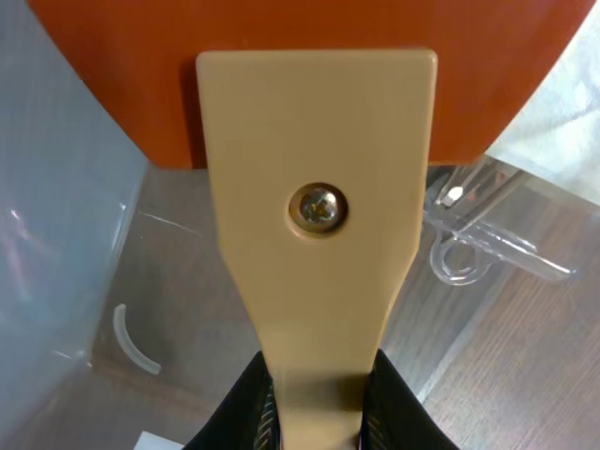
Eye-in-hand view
I need to know: is pixel <290, 325> over 6 cm from the camera? -> yes
depth check: pixel <460, 114> beyond pixel <461, 405>? -> no
Estimate depth: pixel <65, 244>. Give it in centimeters. Leave out the unit. -> 18.2
From the camera's viewpoint, is pixel <291, 354> closer in than pixel <133, 288>? -> yes
Find the distance between pixel <354, 423> and the camera. Give it in centimeters. Leave out the unit. -> 8.2
